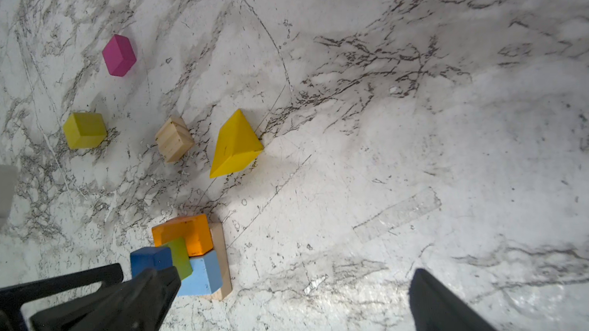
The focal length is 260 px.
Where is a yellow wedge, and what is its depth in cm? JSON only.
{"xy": [235, 145], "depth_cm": 18.5}
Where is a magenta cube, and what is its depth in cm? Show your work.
Location: (119, 55)
Endpoints: (104, 60), (133, 50)
Span in pixels = √((133 − 104)² + (60 − 50)²) = 31 px
Physical span ≈ 3.3 cm
Distance = focal length × physical span / span in pixels = 260 × 3.3 / 31 = 27.7 cm
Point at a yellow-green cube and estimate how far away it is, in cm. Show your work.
Location: (84, 130)
Endpoints: (84, 112), (85, 148)
Span in pixels = √((85 − 84)² + (148 − 112)²) = 36 px
Physical span ≈ 4.0 cm
Distance = focal length × physical span / span in pixels = 260 × 4.0 / 36 = 28.9 cm
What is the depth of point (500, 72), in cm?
14.2
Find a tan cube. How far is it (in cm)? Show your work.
Location: (174, 138)
Endpoints: (164, 123), (182, 156)
Span in pixels = √((182 − 164)² + (156 − 123)²) = 38 px
Physical span ≈ 3.4 cm
Distance = focal length × physical span / span in pixels = 260 × 3.4 / 38 = 23.3 cm
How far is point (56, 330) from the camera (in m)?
0.111
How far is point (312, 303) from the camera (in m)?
0.200
